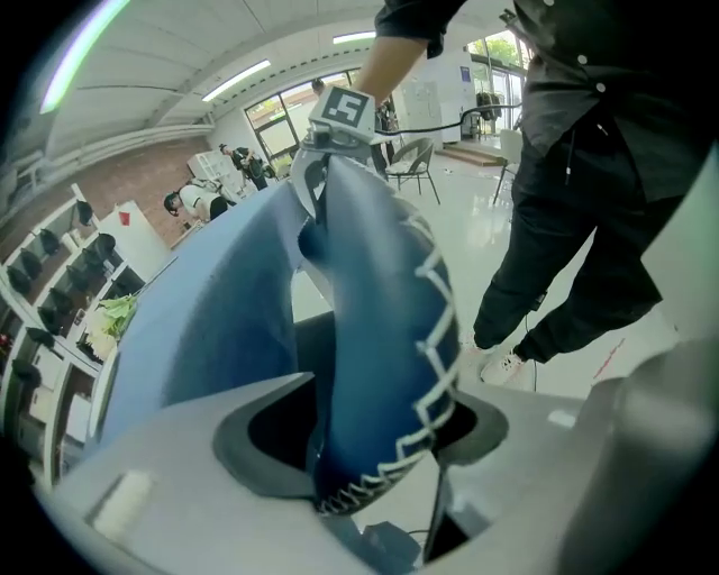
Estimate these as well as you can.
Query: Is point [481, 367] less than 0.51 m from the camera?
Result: no
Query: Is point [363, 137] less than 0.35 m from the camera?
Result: yes
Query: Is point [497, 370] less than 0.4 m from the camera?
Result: no
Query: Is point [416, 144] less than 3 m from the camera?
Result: yes
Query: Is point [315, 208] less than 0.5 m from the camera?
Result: yes
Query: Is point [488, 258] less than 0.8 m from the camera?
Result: no
